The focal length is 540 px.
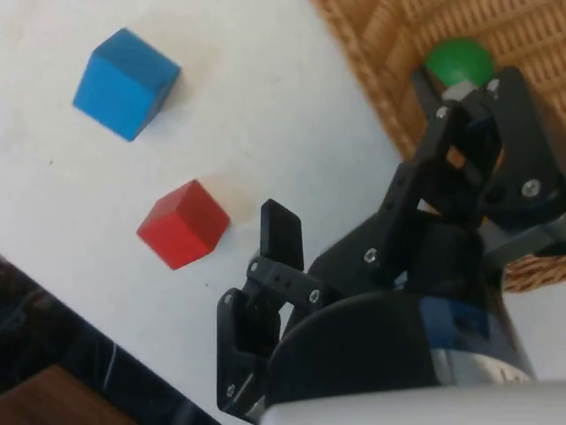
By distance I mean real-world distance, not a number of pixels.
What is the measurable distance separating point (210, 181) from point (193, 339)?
223mm

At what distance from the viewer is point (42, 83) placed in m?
0.442

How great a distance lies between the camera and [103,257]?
21.87 inches

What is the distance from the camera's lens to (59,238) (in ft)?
1.816

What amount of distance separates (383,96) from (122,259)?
1.132 feet

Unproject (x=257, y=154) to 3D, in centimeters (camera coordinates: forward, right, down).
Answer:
(43.6, -2.2, -5.5)

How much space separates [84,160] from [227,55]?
177 mm

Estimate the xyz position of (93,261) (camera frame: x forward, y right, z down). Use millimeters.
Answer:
(564, -200, 41)

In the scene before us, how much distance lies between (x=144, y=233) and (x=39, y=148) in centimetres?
13.2

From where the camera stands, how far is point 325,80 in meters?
0.385

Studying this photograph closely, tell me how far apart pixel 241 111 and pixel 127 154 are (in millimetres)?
118

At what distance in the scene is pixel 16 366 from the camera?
169.6cm

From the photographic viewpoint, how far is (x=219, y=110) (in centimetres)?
41.9

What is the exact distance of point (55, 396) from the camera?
0.823 m

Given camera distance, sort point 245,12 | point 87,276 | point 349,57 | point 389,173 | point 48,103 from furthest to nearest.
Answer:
point 87,276 > point 48,103 > point 389,173 > point 245,12 > point 349,57

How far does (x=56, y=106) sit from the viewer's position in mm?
453

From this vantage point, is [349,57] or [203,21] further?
[203,21]

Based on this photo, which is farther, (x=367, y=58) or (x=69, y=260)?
(x=69, y=260)

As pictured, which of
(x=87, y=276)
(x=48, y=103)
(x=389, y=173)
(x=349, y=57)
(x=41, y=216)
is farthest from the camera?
(x=87, y=276)

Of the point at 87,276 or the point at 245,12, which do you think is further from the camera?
the point at 87,276

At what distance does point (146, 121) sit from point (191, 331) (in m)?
0.280

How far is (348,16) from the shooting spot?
0.295 meters

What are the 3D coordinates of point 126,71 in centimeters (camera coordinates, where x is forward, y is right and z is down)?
(36.5, -10.7, -10.2)
